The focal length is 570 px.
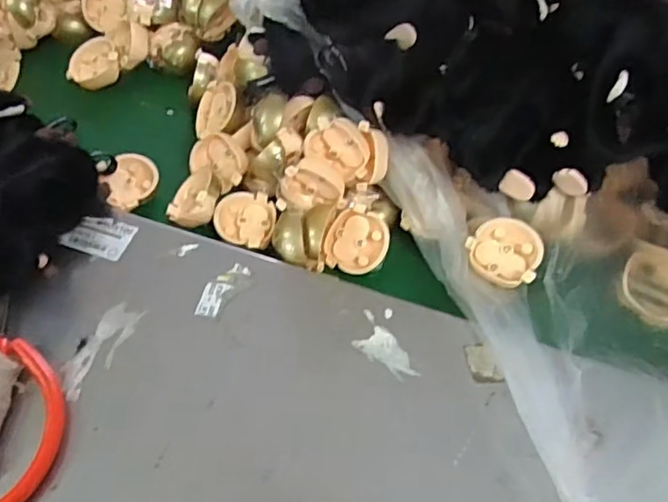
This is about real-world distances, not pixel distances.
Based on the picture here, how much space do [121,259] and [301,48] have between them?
0.713ft

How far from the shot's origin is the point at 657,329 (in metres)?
0.410

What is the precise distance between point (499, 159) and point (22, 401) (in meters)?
0.347

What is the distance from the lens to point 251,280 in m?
0.401

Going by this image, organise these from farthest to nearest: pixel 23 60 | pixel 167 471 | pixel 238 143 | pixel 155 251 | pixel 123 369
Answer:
pixel 23 60, pixel 238 143, pixel 155 251, pixel 123 369, pixel 167 471

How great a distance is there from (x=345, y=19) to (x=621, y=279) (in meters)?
0.284

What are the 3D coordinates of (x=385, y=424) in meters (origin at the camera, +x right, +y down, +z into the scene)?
(0.031, 0.104, 0.346)

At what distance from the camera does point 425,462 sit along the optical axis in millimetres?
336

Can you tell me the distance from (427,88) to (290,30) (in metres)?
0.131

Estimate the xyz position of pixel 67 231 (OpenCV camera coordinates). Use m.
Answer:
(-0.190, -0.014, 0.410)

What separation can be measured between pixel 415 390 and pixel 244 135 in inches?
9.92

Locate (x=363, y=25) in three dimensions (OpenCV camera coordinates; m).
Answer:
(0.022, -0.171, 0.438)

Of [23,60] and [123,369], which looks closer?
[123,369]

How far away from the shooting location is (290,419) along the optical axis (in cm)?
34.8

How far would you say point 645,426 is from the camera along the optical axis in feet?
1.141

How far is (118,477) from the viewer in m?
0.324

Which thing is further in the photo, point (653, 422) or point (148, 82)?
point (148, 82)

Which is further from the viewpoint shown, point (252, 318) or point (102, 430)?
point (252, 318)

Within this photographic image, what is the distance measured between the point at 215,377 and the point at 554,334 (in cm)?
22.4

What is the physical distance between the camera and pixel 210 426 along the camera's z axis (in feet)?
1.128

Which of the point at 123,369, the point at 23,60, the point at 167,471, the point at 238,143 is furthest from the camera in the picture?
the point at 23,60

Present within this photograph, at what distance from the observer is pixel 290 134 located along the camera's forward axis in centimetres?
43.5

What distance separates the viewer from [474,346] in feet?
1.246
